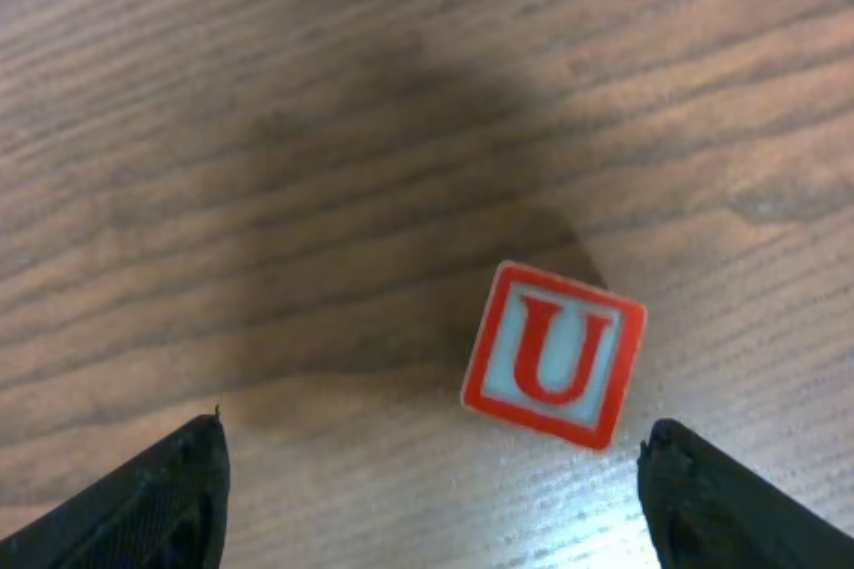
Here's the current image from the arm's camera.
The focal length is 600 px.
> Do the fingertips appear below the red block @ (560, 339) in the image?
yes
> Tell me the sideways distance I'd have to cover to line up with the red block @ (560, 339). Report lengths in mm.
25 mm to the right
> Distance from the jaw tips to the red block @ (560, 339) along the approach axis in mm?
25 mm
